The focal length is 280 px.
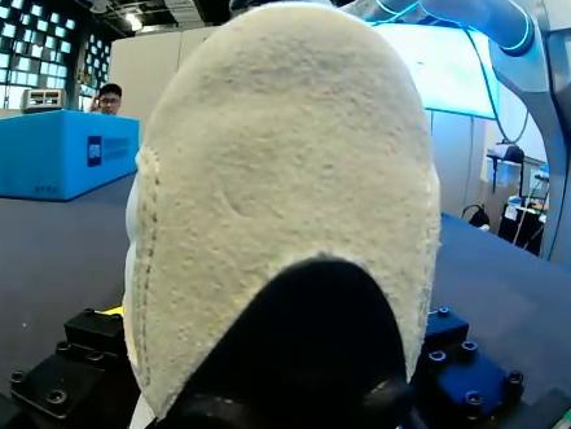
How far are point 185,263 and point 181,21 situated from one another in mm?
6223

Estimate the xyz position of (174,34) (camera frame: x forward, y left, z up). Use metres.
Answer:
(1.997, 1.026, 1.673)

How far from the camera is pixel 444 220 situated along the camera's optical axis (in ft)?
1.273

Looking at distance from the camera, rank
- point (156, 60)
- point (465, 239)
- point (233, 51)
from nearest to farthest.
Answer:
point (233, 51) < point (465, 239) < point (156, 60)

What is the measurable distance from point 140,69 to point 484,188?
365.1 centimetres

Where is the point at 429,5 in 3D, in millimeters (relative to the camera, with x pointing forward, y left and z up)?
(328, -264, 358)

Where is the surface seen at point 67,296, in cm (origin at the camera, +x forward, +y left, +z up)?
(13.1, 13.9, -5.7)

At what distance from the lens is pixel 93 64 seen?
166.29 inches

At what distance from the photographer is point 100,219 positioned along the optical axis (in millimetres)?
274

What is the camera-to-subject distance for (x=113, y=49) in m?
1.921

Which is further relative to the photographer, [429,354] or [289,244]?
[429,354]

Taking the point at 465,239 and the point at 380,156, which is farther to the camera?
the point at 465,239

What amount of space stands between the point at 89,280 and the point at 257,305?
179 millimetres

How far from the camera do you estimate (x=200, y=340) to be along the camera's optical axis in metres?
0.040

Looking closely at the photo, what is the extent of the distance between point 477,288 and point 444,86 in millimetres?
1867

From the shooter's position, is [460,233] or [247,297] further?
[460,233]

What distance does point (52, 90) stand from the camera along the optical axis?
2.265 m

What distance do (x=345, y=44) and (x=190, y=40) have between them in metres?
2.683

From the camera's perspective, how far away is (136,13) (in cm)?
408.8

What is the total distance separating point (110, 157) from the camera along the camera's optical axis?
470 millimetres

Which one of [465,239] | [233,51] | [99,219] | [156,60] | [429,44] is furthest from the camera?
[156,60]

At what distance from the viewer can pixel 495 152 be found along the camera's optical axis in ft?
7.196

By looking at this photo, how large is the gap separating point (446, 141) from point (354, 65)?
107.25 inches
